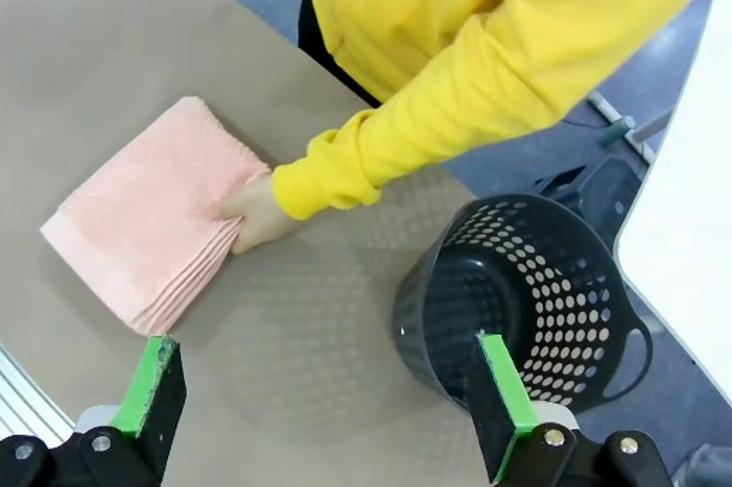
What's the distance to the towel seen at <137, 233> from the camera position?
0.592 m
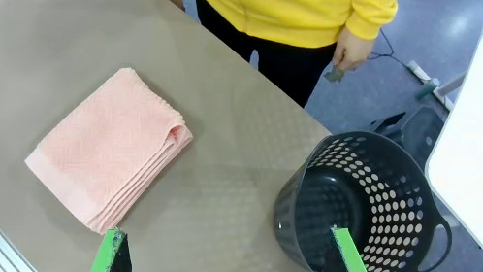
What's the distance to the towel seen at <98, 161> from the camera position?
0.589 m
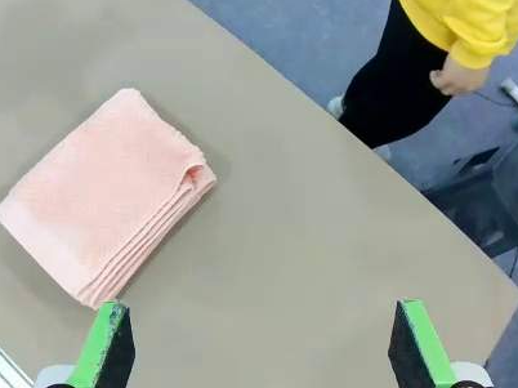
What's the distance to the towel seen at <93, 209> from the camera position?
0.602 m
